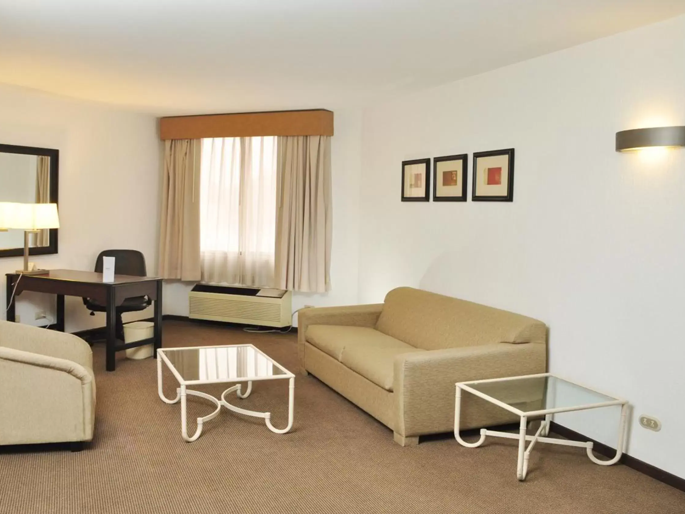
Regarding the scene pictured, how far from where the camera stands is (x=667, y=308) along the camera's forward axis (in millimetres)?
3033

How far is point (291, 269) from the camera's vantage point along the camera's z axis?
614 cm

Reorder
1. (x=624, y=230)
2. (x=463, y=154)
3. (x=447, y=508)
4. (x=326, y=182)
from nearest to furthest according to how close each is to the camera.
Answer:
1. (x=447, y=508)
2. (x=624, y=230)
3. (x=463, y=154)
4. (x=326, y=182)

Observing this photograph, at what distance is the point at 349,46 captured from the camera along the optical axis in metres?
3.63

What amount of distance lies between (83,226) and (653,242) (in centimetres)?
484

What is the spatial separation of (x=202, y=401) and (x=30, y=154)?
2.81 meters

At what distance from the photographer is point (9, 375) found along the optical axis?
3.08 m

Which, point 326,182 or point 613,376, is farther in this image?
point 326,182

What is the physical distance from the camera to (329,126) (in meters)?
5.94

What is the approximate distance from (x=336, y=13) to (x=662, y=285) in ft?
6.62

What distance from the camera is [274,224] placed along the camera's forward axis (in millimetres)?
6290

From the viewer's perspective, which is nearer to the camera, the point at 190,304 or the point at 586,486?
the point at 586,486

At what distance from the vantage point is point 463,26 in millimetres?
3214

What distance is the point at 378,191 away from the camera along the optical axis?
562 centimetres

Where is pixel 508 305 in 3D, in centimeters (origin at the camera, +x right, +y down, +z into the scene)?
(105, 31, 407)

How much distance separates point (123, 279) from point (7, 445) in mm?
1911

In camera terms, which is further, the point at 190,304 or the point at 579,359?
the point at 190,304

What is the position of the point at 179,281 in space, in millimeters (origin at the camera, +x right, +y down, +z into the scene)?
(-1754, 266, 6802)

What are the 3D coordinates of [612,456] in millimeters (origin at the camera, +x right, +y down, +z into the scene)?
(1401, 1034, 3326)

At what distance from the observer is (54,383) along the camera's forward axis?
315 cm

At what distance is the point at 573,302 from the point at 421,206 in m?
1.68

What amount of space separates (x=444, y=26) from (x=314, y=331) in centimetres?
236

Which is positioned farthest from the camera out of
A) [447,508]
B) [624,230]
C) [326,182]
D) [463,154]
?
[326,182]
